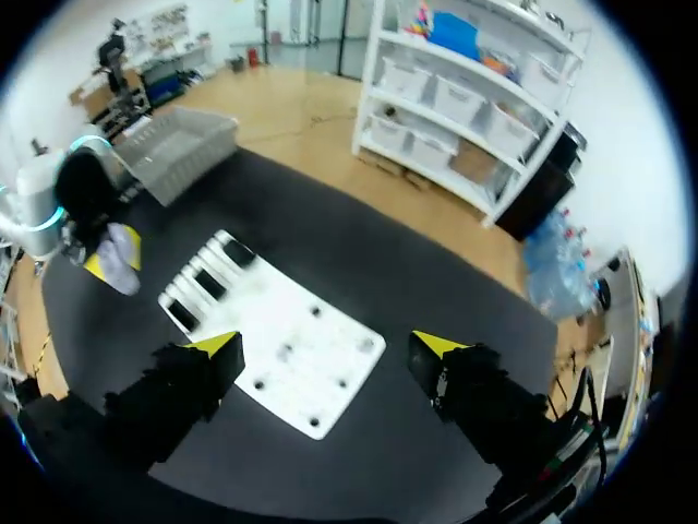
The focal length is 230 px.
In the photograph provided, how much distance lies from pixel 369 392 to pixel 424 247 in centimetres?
24.3

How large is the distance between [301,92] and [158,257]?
2771 mm

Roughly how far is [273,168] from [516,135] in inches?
49.20

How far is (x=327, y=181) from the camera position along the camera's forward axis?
149.6cm

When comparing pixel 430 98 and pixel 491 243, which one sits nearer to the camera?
pixel 430 98

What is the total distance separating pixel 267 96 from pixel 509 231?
2.834 meters

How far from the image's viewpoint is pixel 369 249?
355 mm

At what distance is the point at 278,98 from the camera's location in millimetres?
2146

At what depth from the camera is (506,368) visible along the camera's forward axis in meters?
0.267

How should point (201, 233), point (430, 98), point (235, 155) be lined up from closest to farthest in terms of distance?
point (201, 233), point (235, 155), point (430, 98)

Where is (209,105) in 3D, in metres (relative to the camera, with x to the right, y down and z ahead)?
(-1.522, -1.823, 2.073)

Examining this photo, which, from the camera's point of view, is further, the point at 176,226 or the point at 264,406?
the point at 176,226

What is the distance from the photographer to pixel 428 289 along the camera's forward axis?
1.075 feet

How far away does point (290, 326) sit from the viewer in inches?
11.00

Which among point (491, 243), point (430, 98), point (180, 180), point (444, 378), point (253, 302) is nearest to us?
point (444, 378)

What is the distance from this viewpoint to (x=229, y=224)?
356 millimetres

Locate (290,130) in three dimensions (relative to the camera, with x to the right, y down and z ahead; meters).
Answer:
(-0.386, -1.089, 1.792)

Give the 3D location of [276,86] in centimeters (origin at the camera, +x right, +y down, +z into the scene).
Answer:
(-75.7, -218.4, 235.0)

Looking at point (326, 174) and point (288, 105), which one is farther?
point (288, 105)

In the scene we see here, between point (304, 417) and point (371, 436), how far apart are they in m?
0.088

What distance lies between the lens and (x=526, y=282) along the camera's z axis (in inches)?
48.49

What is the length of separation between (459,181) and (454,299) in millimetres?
1393

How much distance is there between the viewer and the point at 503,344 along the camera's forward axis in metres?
0.287
